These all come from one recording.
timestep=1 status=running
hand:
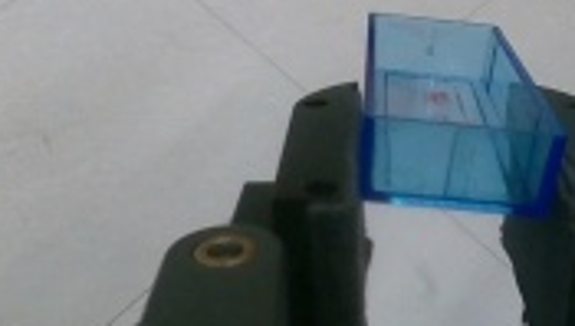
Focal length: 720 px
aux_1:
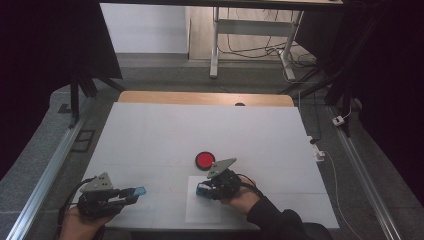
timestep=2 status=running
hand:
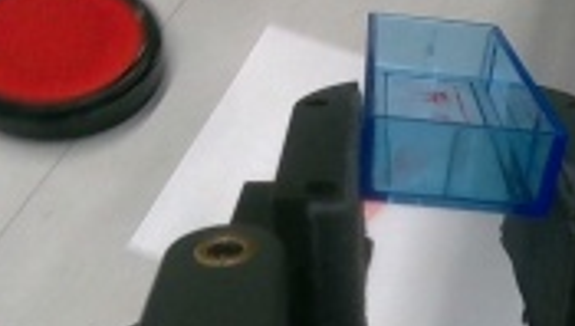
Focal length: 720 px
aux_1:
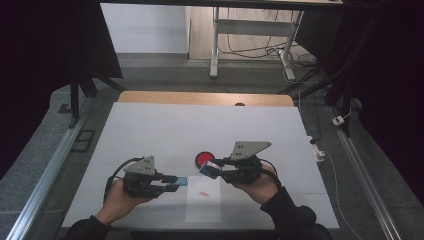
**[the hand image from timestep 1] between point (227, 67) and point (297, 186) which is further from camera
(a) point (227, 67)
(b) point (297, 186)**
(a) point (227, 67)

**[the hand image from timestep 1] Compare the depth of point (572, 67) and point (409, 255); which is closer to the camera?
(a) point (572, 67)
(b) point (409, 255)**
(b) point (409, 255)

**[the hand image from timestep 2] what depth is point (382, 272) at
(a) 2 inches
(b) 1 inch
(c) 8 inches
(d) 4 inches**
(c) 8 inches

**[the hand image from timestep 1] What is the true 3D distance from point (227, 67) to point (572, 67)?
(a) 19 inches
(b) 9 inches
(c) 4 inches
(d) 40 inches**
(c) 4 inches

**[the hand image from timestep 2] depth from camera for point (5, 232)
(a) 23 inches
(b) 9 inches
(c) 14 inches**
(b) 9 inches

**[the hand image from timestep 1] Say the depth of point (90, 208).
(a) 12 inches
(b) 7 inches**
(b) 7 inches

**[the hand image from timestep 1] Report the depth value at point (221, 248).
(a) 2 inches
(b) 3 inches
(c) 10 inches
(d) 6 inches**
(b) 3 inches

